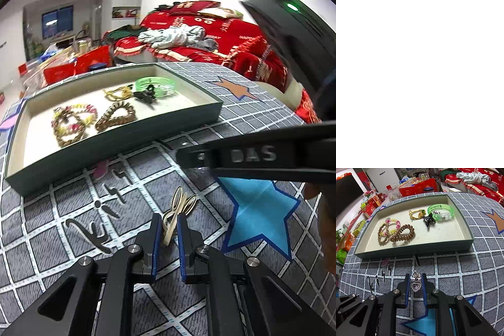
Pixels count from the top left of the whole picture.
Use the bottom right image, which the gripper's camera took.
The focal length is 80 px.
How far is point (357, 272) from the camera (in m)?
0.191
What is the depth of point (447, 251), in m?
0.141
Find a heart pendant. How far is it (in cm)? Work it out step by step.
Pixel: (416, 285)
Edges: (416, 270), (416, 292)
Size in the image = 292 − 270 = 22 px
Physical size ≈ 3.6 cm
Distance from the camera = focal length × physical size / size in the image = 80 × 3.6 / 22 = 13.1 cm
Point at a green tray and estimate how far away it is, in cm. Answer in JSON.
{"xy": [414, 248], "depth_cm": 14.1}
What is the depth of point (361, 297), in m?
0.151
